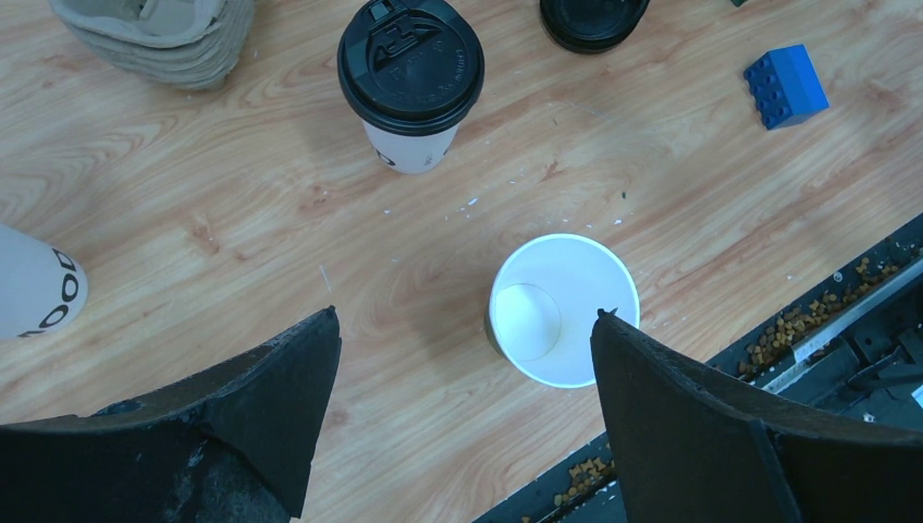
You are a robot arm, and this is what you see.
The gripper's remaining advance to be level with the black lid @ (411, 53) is 194 millimeters.
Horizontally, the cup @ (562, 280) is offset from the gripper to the right.
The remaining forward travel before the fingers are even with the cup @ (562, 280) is 125 millimeters.
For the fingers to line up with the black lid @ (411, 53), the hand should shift 34 millimeters to the left.
